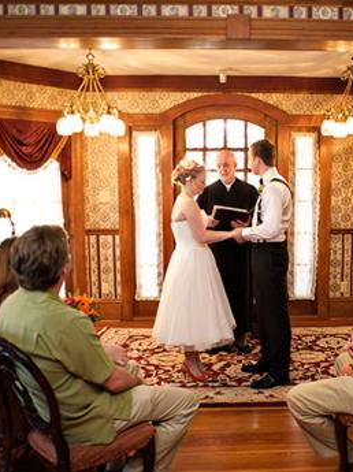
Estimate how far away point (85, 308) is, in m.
3.14
